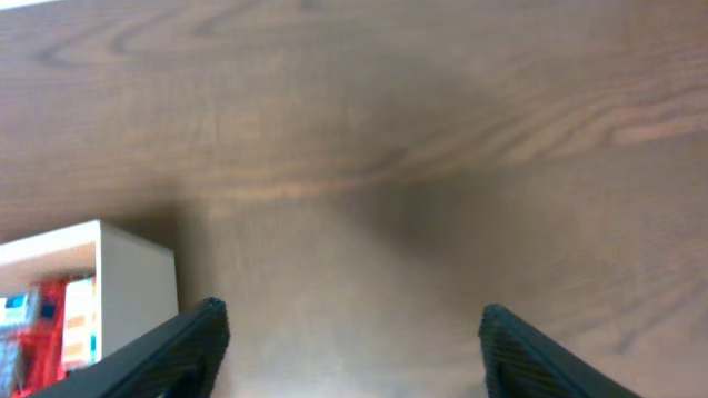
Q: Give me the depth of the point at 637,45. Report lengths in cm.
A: Around 39.3 centimetres.
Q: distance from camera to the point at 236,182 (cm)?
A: Around 36.1 centimetres.
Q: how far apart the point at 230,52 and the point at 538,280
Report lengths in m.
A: Around 0.405 metres.
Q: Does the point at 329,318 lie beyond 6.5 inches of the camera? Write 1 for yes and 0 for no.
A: 1
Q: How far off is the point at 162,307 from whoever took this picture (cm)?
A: Around 29.3 centimetres.
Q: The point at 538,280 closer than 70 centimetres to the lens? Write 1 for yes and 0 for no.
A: 1
